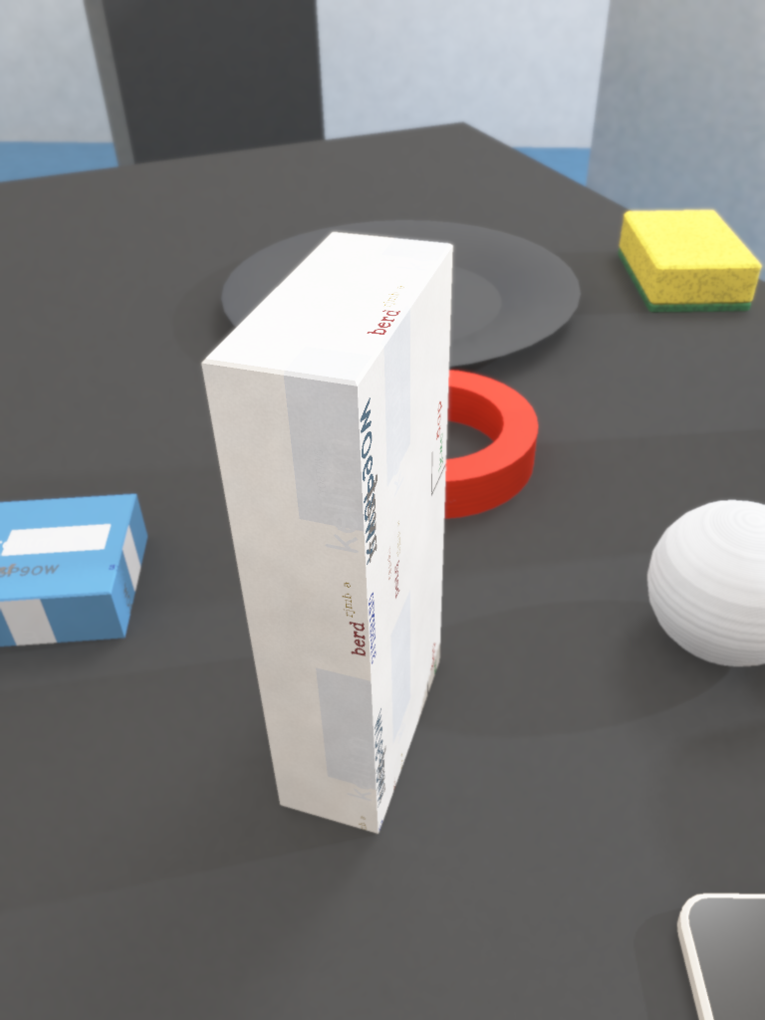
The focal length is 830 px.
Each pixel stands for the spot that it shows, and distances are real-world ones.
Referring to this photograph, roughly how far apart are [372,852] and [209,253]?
563 millimetres

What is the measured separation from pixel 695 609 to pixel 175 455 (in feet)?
0.965

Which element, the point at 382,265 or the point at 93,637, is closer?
the point at 382,265

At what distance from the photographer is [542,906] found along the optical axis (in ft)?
0.880

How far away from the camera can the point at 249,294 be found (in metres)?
0.610

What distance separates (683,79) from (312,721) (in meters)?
1.638

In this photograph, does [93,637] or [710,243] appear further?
[710,243]

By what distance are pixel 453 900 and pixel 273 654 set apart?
4.13 inches

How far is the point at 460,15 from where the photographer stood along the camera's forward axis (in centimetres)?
333.8

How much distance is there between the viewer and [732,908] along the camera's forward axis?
0.848 ft

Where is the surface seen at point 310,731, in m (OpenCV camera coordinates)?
(-0.023, 0.071, 0.263)

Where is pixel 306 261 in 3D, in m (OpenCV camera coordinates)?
(-0.021, -0.069, 0.228)

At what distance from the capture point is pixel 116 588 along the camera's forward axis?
355 mm

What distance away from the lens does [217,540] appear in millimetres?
415

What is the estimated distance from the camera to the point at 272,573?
222mm

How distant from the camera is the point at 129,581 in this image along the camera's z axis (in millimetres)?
378

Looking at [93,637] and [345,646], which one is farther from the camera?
[93,637]
